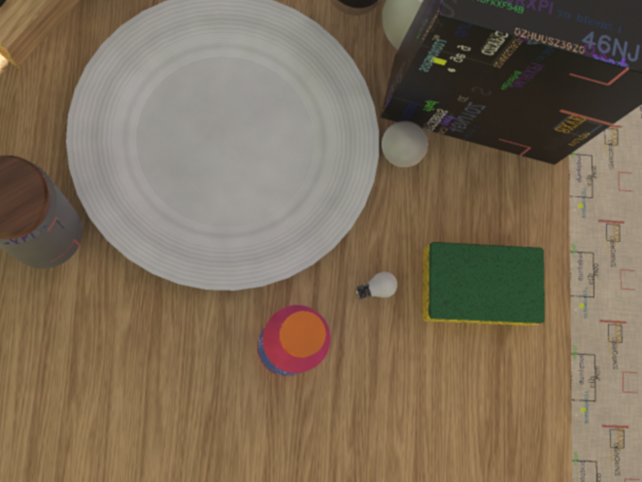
The jar at <21, 211> sits 58 centimeters from the camera.
Looking through the camera, the sponge at <483, 284> is about 72 centimeters away.
The distance from the camera to the surface at <174, 203> is 73 centimeters.
The camera is separated from the ball at <404, 144> by 72 centimeters.
The surface at <433, 360> sits 73 centimeters from the camera.
